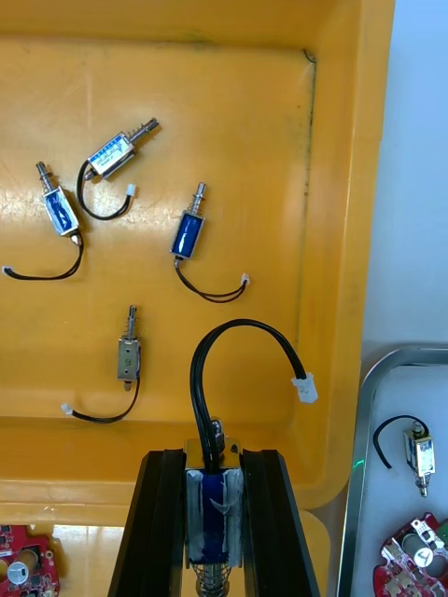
What depth would a depth sensor at the camera report for the spot at pixel (x=373, y=409)?
approximately 276 mm
From the camera's point of view, which is nearer: the spot at pixel (x=252, y=234) or the spot at pixel (x=338, y=327)?
the spot at pixel (x=338, y=327)
Please verify whether the lens is less than 660 mm from the spot at pixel (x=68, y=531).
yes
I need the actual distance from the spot at pixel (x=301, y=238) to the spot at pixel (x=252, y=234), not the on-screen one.
approximately 35 mm
